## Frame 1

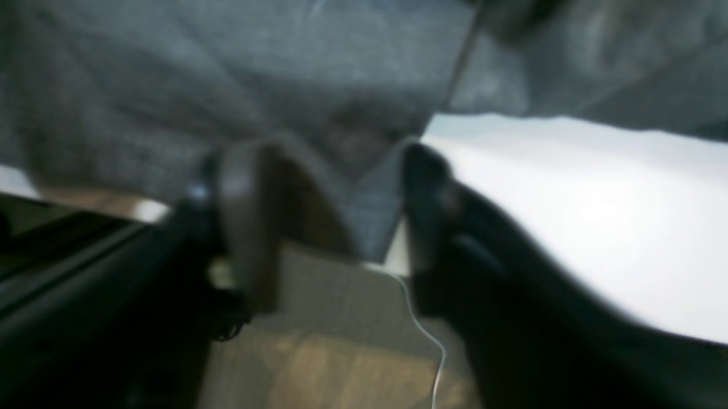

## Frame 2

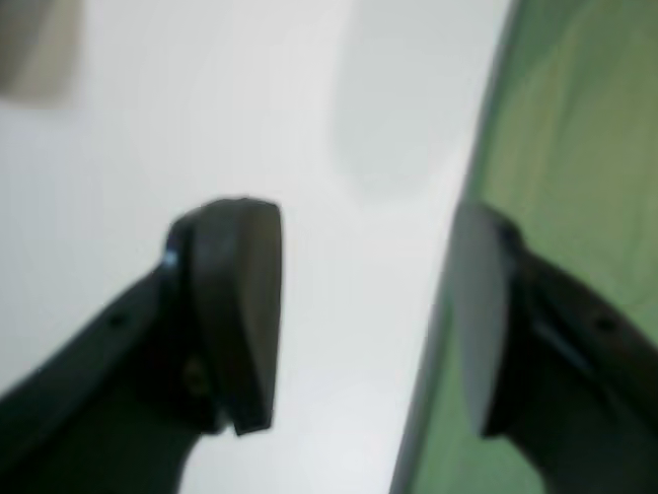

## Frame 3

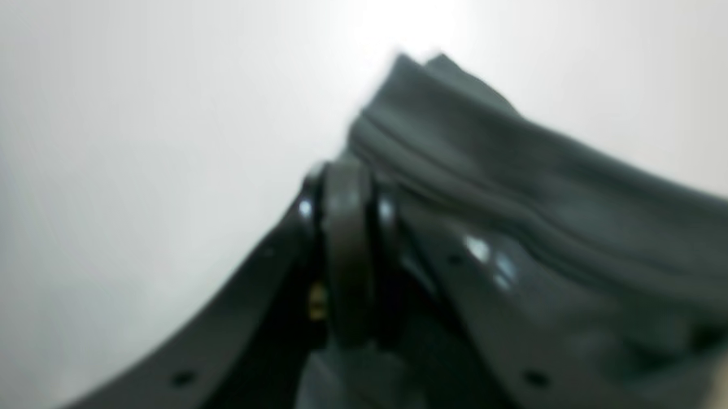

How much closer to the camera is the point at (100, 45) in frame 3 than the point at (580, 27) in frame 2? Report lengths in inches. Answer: 5.3 in
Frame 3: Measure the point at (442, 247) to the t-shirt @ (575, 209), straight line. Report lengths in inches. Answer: 3.6 in
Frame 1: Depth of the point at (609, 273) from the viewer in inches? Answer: 4.9 in
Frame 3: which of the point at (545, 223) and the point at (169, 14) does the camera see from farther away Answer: the point at (169, 14)
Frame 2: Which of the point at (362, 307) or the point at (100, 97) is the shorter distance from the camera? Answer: the point at (100, 97)
